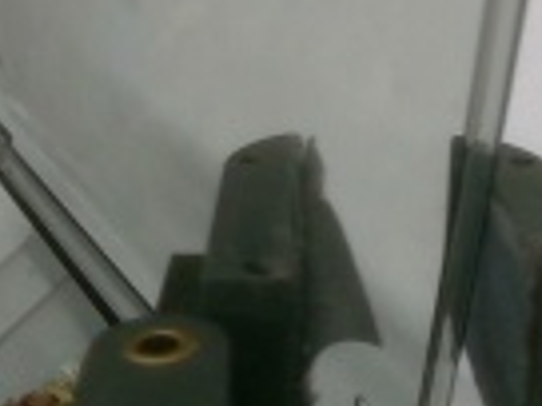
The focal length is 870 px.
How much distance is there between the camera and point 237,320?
7.4 centimetres

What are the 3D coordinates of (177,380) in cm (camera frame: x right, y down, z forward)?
(-0.7, 1.3, 6.6)

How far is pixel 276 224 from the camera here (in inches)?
3.27

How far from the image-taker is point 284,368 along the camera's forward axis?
0.075 m

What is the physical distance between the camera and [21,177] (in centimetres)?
21.0

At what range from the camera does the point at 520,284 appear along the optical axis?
0.077 metres

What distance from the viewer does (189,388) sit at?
6.5 centimetres

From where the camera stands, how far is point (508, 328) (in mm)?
80

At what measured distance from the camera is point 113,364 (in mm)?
68

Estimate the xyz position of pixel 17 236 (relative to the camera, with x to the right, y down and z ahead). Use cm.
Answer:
(-7.6, 1.0, 26.3)

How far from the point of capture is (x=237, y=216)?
0.084 metres
